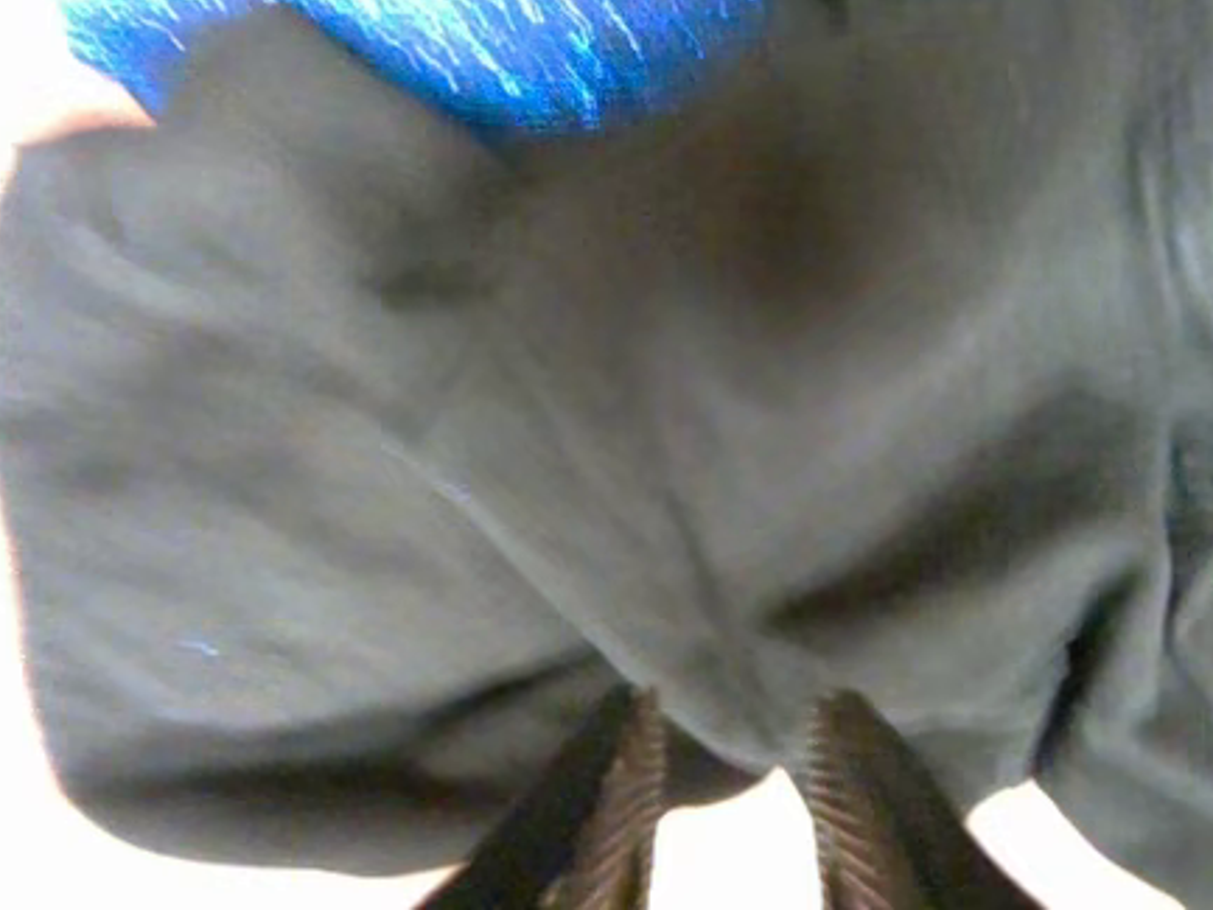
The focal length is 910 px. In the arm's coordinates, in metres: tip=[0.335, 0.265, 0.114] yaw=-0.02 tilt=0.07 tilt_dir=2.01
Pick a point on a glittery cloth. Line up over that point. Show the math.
Glittery cloth: pixel (544, 12)
Where the gripper would land: (747, 442)
Offset right in the picture ~ -0.034 m
Offset up in the picture ~ 0.073 m
Picture right, in the arm's axes = (cos(yaw), sin(yaw)) = (cos(-0.02), sin(-0.02)) = (1.000, -0.020)
Picture up, in the arm's axes = (-sin(yaw), cos(yaw)) = (0.020, 1.000)
Move = offset right * picture right + offset up * picture up = -0.034 * (1.000, -0.020) + 0.073 * (0.020, 1.000) = (-0.033, 0.074) m
Target = tip + move = (0.335, 0.265) + (-0.033, 0.074) = (0.302, 0.339) m
Length of the move = sqrt((-0.033)**2 + 0.074**2) = 0.081 m
Lined up to begin with (within 0.02 m)? 0.081 >= 0.02, so no
